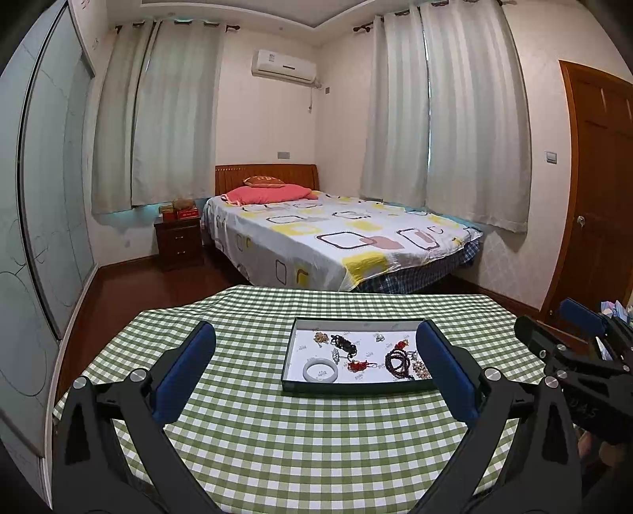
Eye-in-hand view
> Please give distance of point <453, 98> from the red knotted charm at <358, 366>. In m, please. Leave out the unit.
2.09
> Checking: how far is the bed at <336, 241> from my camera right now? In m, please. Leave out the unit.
1.06
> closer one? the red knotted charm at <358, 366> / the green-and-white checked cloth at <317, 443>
green-and-white checked cloth
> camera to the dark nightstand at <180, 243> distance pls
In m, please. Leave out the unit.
2.04
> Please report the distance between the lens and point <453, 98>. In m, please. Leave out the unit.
1.46
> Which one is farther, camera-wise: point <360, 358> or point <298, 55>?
point <298, 55>
